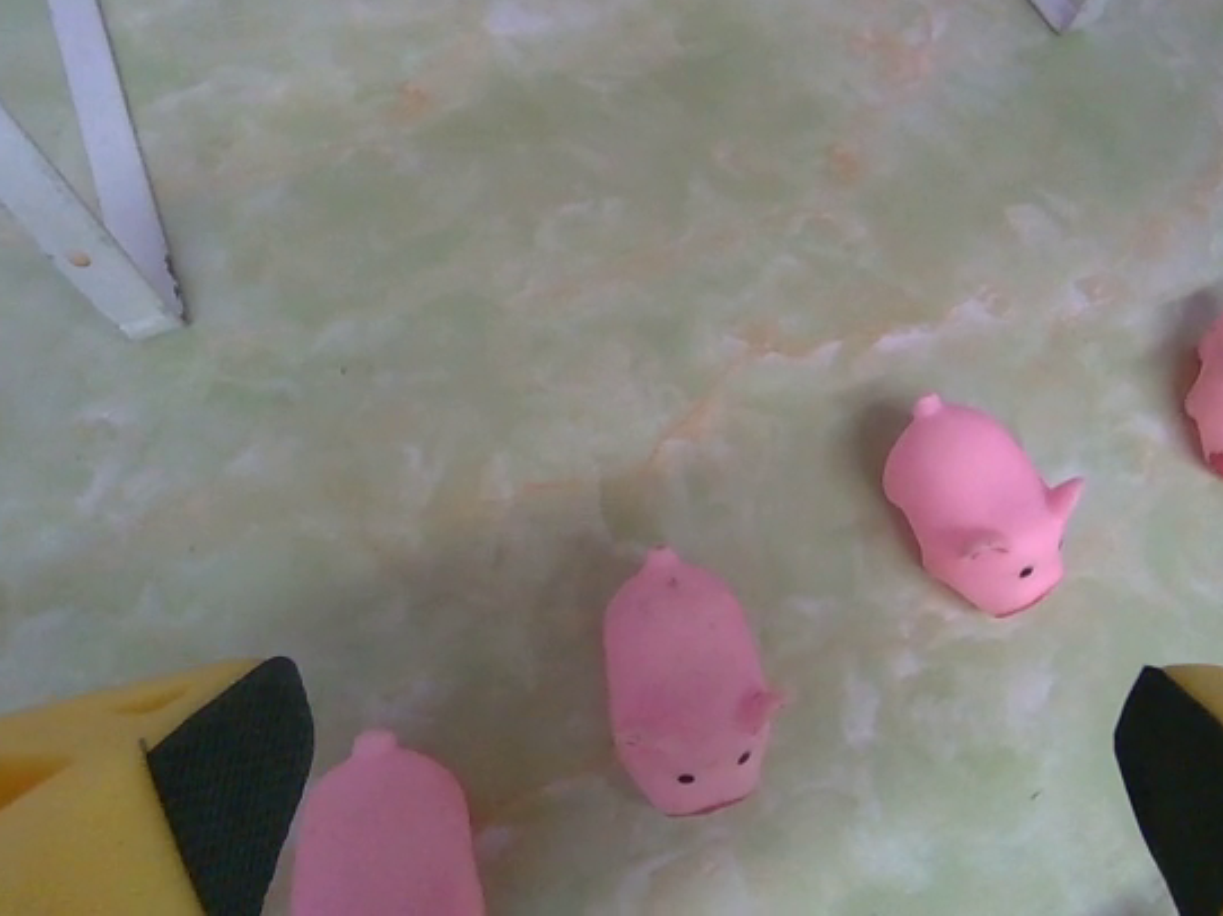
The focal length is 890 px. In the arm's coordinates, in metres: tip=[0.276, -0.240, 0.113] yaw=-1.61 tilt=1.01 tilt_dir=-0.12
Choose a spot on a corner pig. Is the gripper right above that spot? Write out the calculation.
Corner pig: at (693, 702)
Going straight down, the gripper lands at: (663, 730)
Offset right in the picture ≈ 0.006 m
Offset up in the picture ≈ 0.005 m
Picture right, in the arm's axes = (cos(yaw), sin(yaw)) = (cos(-1.61), sin(-1.61)) = (-0.039, -0.999)
Picture up, in the arm's axes = (-sin(yaw), cos(yaw)) = (0.999, -0.039)
Move = offset right × picture right + offset up × picture up = 0.006 × (-0.039, -0.999) + 0.005 × (0.999, -0.039) = (0.005, -0.006) m
Goal = tip + move = (0.276, -0.240) + (0.005, -0.006) = (0.281, -0.246) m
Length of the move = √(0.005² + (-0.006)²) = 0.008 m
Lined up (within 0.02 m)? 0.008 < 0.02, so yes
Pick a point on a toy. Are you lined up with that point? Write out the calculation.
Toy: at (980, 508)
Going straight down, the gripper lands at: (663, 730)
Offset right in the picture ≈ 0.065 m
Offset up in the picture ≈ 0.046 m
Picture right, in the arm's axes = (cos(yaw), sin(yaw)) = (cos(-1.61), sin(-1.61)) = (-0.039, -0.999)
Picture up, in the arm's axes = (-sin(yaw), cos(yaw)) = (0.999, -0.039)
Move = offset right × picture right + offset up × picture up = 0.065 × (-0.039, -0.999) + 0.046 × (0.999, -0.039) = (0.043, -0.067) m
Goal = tip + move = (0.276, -0.240) + (0.043, -0.067) = (0.319, -0.307) m
Length of the move = √(0.043² + (-0.067)²) = 0.080 m
Lined up (within 0.02 m)? 0.080 ≥ 0.02, so no
